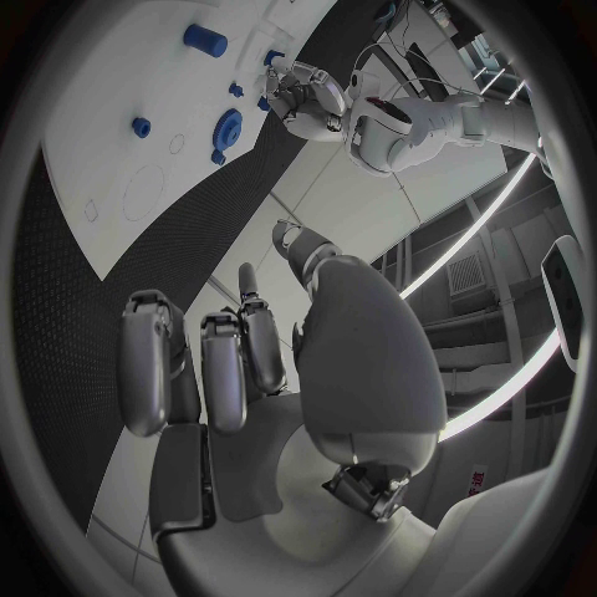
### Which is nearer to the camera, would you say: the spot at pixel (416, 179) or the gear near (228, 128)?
gear near (228, 128)

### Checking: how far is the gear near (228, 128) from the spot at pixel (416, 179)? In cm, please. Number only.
163.6

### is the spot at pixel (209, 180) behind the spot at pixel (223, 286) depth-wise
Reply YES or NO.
NO

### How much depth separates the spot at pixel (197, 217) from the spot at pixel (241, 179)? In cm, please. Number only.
11.8

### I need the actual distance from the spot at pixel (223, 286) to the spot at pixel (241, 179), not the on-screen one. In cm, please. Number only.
103.9

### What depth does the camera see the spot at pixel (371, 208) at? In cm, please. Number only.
134.6

